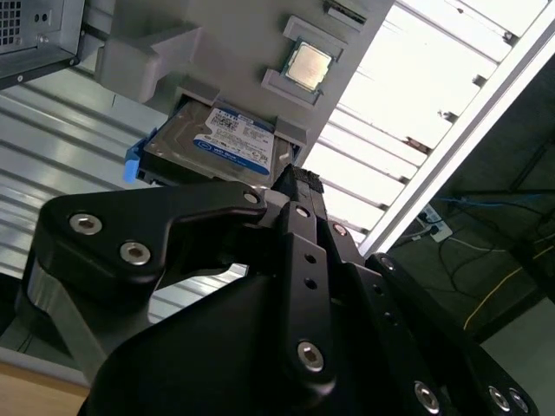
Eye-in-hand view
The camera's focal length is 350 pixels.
| the processor chip @ (x=307, y=67) grip opening (m) | 0.034 |
| depth reading for the power strip @ (x=444, y=233) (m) | 1.388 |
